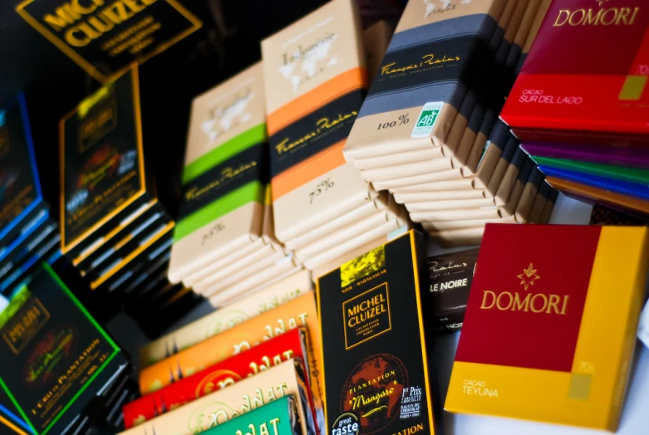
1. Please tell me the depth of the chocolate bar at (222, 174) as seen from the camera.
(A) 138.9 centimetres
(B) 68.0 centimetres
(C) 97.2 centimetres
B
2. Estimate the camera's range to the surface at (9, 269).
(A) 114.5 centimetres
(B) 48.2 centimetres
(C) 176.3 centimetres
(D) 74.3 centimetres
D
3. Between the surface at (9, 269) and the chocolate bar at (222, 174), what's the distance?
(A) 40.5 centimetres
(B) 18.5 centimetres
B
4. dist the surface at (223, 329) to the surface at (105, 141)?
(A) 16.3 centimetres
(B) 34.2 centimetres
A
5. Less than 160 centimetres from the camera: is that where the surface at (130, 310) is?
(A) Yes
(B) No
A
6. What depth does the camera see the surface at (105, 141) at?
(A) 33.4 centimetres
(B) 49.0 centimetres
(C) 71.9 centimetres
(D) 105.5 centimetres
C
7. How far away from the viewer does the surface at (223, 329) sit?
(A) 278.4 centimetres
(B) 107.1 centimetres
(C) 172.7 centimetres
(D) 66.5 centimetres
D
